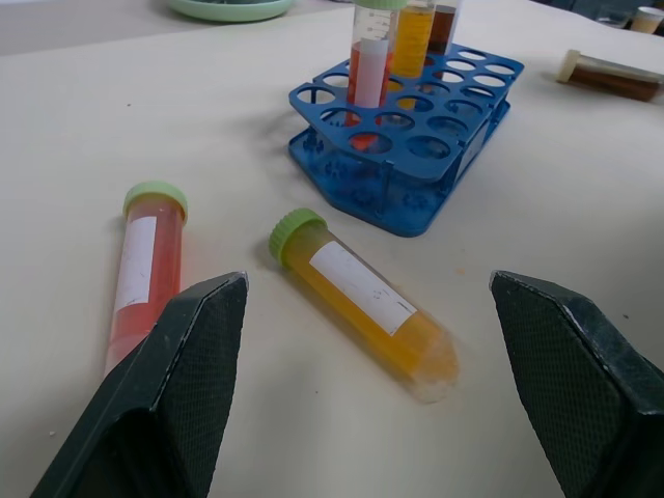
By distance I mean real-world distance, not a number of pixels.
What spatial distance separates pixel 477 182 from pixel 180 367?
27.6cm

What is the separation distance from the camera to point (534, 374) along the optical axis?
0.08 m

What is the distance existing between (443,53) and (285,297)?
0.946ft

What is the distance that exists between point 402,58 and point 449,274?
186 millimetres

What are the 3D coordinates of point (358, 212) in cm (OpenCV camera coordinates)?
(1.6, -2.5, 25.3)

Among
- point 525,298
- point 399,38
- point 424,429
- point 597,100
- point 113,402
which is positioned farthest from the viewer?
point 597,100

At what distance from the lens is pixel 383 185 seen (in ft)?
0.78

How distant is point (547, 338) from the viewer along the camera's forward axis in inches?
3.02

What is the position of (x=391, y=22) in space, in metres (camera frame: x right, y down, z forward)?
(0.037, -0.142, 0.249)

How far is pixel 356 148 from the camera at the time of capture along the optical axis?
251mm

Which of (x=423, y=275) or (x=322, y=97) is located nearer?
(x=423, y=275)

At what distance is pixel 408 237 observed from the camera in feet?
0.81

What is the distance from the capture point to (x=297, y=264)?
0.20 m

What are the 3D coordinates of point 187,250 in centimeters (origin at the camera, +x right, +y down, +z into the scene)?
(-7.9, -0.1, 22.2)

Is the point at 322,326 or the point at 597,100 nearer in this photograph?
the point at 322,326

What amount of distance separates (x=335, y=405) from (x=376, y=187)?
0.483 feet

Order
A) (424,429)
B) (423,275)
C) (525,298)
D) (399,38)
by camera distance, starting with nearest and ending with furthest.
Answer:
(525,298)
(424,429)
(423,275)
(399,38)

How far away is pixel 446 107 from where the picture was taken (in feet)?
0.96

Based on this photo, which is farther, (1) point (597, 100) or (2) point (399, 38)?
(1) point (597, 100)

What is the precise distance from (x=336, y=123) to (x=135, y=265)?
158 mm

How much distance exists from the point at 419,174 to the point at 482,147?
0.14 meters

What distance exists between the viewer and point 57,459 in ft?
0.18

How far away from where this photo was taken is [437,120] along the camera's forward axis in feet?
0.90
